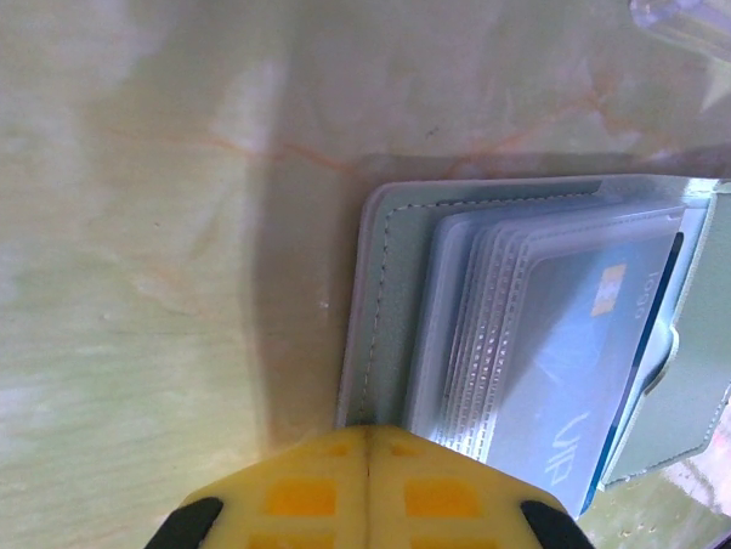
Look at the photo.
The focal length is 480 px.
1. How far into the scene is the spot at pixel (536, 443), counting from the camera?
Roughly 10.6 centimeters from the viewpoint.
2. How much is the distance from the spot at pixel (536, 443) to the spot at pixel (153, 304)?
8.6 centimeters or so.
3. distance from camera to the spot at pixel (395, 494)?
Maybe 6.6 centimeters.
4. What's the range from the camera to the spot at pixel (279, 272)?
7.2 centimeters, roughly.
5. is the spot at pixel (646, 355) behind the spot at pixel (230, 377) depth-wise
yes
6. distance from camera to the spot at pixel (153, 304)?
Depth: 6.4 centimeters.
